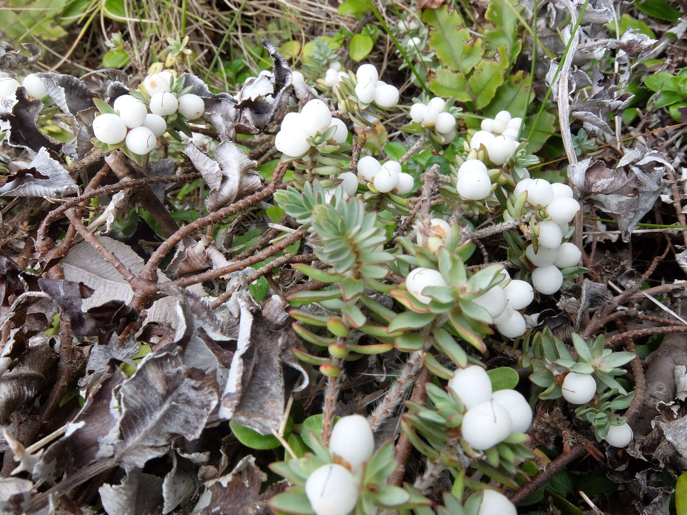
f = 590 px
* **the white fruit with dark tip at (352, 440) camera distance:** 2.8 inches
* **3D dist the rosette of leaves at (451, 443) to the white berry at (485, 425):** 0.3 inches
* **the broad green leaf at (452, 40) depth from viewpoint:** 6.2 inches
* **the rosette of leaves at (451, 443) major axis length:** 0.8 inches
